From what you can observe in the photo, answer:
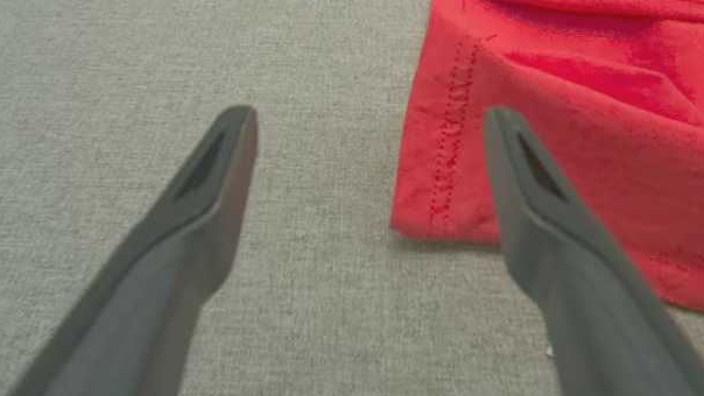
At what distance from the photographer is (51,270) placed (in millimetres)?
189

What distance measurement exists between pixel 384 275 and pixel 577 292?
0.378ft

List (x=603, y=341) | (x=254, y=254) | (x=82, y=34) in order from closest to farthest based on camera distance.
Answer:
(x=603, y=341) → (x=254, y=254) → (x=82, y=34)

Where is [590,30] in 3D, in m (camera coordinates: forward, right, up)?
(0.249, 0.108, 0.075)

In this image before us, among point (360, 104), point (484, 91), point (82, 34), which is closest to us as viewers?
point (484, 91)

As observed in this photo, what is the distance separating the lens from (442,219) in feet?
0.596

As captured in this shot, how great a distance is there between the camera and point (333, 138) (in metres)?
0.224

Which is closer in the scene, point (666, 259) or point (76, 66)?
point (666, 259)

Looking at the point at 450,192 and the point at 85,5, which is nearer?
the point at 450,192

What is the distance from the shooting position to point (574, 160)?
167mm

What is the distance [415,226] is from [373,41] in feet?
0.387

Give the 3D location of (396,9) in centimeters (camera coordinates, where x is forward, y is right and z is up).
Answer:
(28.4, 2.3, 9.7)

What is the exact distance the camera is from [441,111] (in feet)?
0.565

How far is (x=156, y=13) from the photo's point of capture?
281mm

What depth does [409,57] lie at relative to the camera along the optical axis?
0.256 meters

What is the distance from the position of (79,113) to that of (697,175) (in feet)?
0.736

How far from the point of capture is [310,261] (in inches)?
7.53

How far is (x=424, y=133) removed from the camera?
6.90 inches

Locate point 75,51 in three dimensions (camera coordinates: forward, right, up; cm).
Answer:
(26.0, -13.2, 6.9)

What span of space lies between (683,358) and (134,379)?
0.061 metres

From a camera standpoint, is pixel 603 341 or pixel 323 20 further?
pixel 323 20

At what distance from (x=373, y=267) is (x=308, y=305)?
2.4 cm

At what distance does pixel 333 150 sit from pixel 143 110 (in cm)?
8.3
